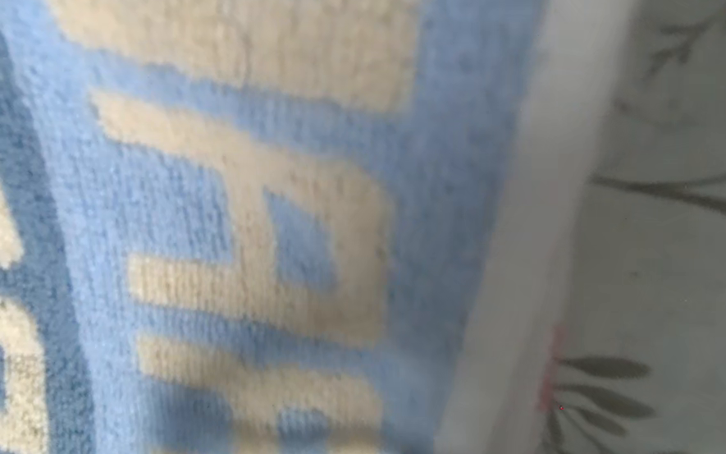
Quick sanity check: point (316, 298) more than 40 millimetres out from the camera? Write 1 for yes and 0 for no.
1

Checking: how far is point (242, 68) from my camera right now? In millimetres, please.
About 62 millimetres

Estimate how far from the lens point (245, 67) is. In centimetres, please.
About 6.2 centimetres

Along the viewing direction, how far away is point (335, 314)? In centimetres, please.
About 8.3 centimetres

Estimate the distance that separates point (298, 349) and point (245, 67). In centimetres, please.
About 4.3 centimetres

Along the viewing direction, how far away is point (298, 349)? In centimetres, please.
About 8.7 centimetres

